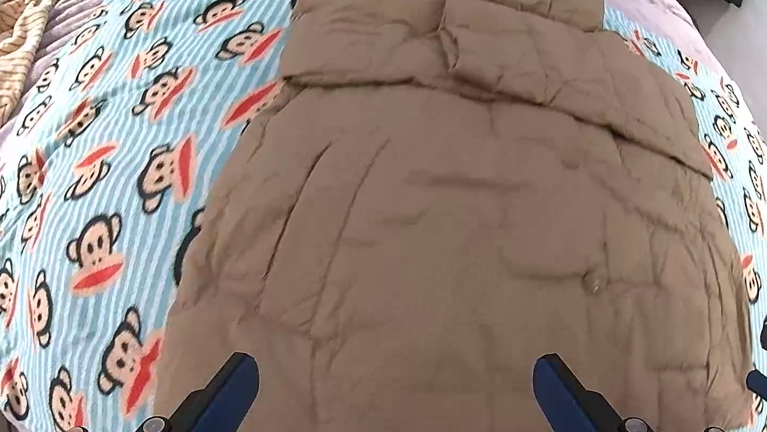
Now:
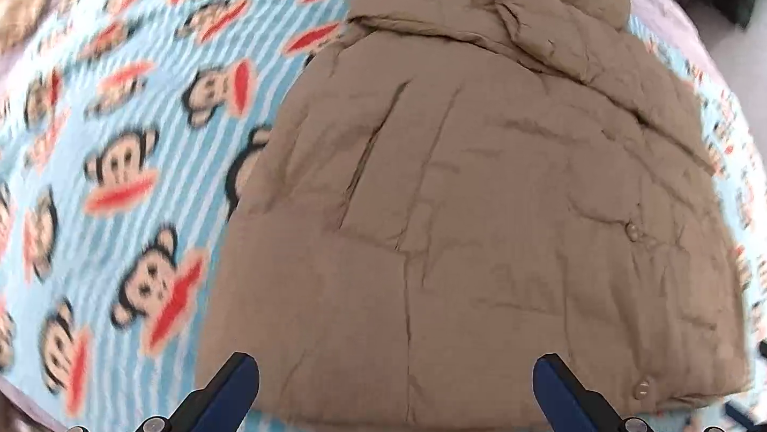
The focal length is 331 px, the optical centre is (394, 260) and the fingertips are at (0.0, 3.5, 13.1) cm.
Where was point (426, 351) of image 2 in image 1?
out of view
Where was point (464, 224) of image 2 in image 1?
[374, 305]
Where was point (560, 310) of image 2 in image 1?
[482, 388]
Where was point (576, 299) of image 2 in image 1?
[503, 375]
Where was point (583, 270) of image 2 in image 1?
[514, 342]
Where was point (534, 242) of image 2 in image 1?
[453, 317]
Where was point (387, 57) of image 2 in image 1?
[312, 119]
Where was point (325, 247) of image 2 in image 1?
[244, 335]
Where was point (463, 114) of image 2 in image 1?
[382, 176]
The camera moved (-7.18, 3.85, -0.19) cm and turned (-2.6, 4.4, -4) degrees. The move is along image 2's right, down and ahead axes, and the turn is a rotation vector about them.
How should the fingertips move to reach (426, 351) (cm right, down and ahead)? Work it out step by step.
In image 1: out of view, so can't triangulate
Depth by eye ≈ 17.0 cm
Right of the camera = (x − centre x) × depth / focal length = (426 − 394) × 17.0 / 331 = 1.6 cm
Down from the camera = (y − centre y) × depth / focal length = (351 − 260) × 17.0 / 331 = 4.7 cm
From the fingertips = (right, down, depth) − fingertips = (1.6, 4.7, 17.0) − (0.0, 3.5, 13.1) = (1.6, 1.2, 3.9) cm
Would closing now pinch that exact spot? no
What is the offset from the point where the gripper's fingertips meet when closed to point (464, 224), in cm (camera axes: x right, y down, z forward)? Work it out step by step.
In image 1: (374, 305)
Lens distortion: small
Without the rotation = (374, 305) rotated by (2.6, -4.4, 4) degrees = (346, 288)
Disparity in x = 346 − 464 = -118 px
Pixels from centre = 346 − 394 = -48 px
Depth = (focal length × move right − pixels from centre × move ahead) / disparity = (331 × (-7.18) − (-48) × (-0.19)) / (-118) = (-2376.58 − 9.12) / (-118) = -2385.7 / (-118) = 20.2 cm
Right of the camera = (x − centre x) × depth / focal length = (464 − 394) × 20.2 / 331 = 4.3 cm
Down from the camera = (y − centre y) × depth / focal length = (224 − 260) × 20.2 / 331 = -2.2 cm
From the fingertips = (right, down, depth) − fingertips = (4.3, -2.2, 20.2) − (0.0, 3.5, 13.1) = (4.3, -5.7, 7.1) cm
Would closing now pinch that exact spot? no
